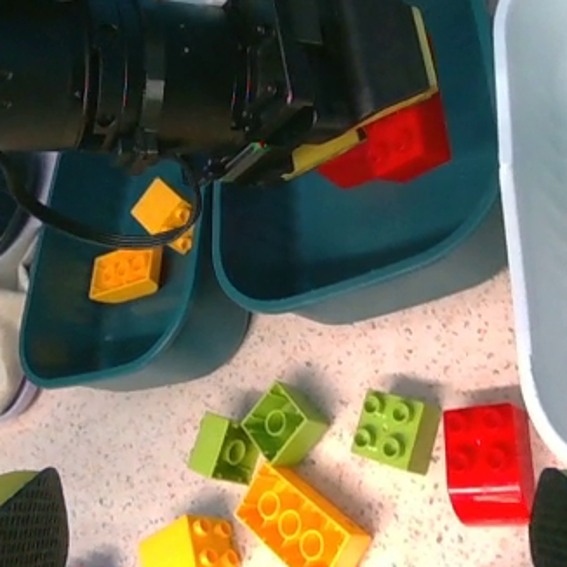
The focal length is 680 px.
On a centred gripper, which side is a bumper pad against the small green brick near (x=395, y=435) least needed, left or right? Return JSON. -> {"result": "left"}
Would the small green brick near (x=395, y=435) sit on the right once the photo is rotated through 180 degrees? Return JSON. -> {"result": "no"}
